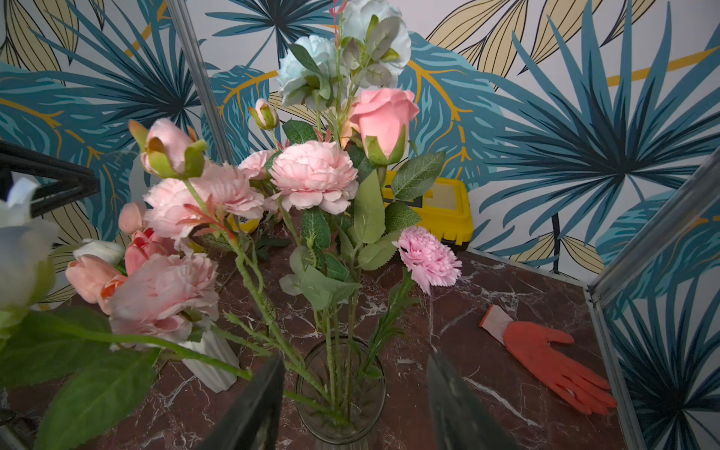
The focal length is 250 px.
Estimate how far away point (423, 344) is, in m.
0.523
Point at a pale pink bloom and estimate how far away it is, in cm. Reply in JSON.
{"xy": [171, 285], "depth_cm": 17.3}
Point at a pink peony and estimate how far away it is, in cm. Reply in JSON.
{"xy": [313, 172], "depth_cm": 19.8}
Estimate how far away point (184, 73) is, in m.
0.760
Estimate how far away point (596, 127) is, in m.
0.490
